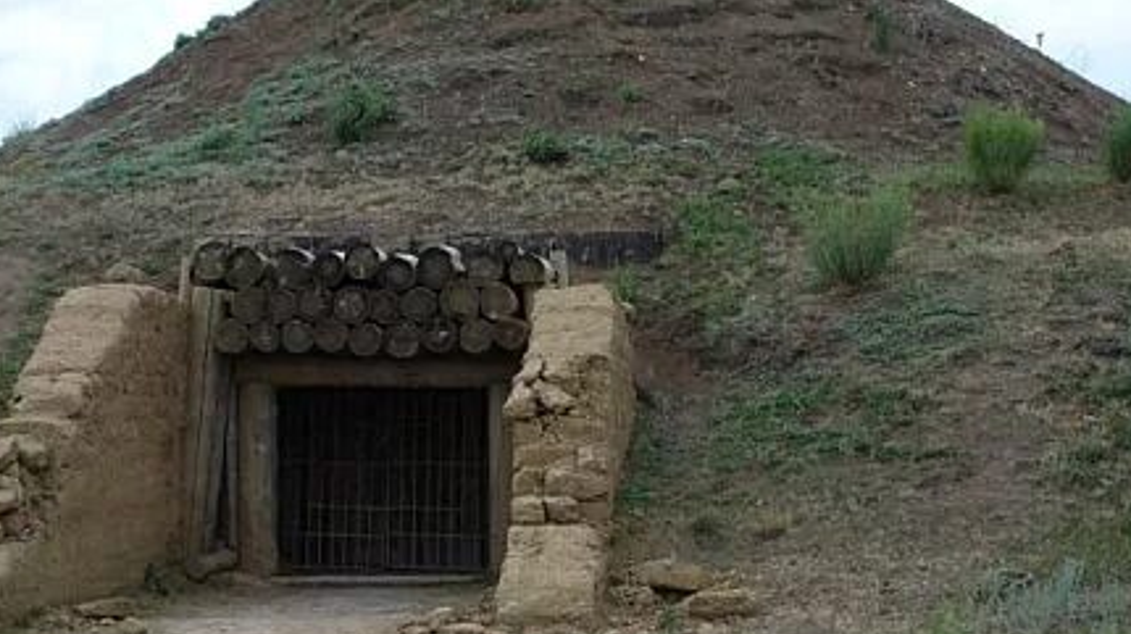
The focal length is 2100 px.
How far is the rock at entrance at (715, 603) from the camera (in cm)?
1064.8
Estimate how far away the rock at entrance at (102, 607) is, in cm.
1143.8
